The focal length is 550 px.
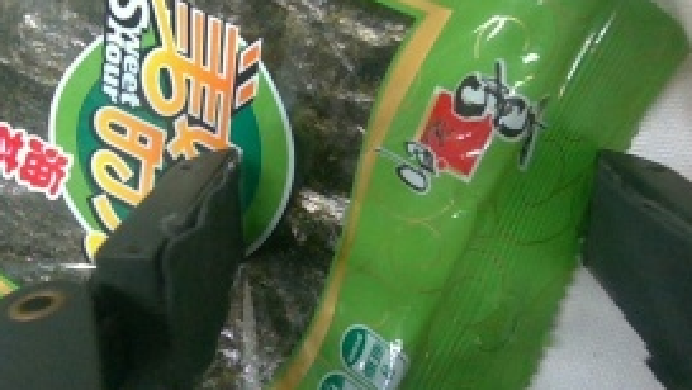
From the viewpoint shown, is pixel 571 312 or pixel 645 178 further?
pixel 571 312

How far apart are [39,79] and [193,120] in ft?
0.109

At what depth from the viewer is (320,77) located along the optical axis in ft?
0.299

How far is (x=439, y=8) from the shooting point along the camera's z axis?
0.084 meters

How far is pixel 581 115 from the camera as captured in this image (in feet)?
0.280

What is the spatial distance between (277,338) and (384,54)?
0.052 m

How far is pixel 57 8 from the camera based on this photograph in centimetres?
10.4

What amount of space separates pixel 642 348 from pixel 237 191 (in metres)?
0.079

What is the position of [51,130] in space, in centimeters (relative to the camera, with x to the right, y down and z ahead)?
(-5.7, -1.3, 10.7)

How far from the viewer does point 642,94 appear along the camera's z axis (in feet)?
0.300

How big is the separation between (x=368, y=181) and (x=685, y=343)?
0.049 m

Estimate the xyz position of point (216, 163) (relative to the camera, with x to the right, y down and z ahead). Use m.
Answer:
(-0.021, -0.005, 0.091)

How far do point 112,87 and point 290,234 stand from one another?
0.044 metres

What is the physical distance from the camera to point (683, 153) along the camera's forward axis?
0.311ft

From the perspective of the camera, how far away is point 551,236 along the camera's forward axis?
0.083 meters

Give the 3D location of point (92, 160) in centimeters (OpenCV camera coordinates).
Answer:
(-4.8, -0.7, 10.6)

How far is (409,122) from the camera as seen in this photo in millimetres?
87

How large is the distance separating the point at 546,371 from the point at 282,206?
60 millimetres

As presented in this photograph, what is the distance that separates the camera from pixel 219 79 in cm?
9.7

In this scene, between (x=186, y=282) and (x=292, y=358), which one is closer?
(x=186, y=282)

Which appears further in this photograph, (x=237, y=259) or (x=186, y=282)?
(x=237, y=259)
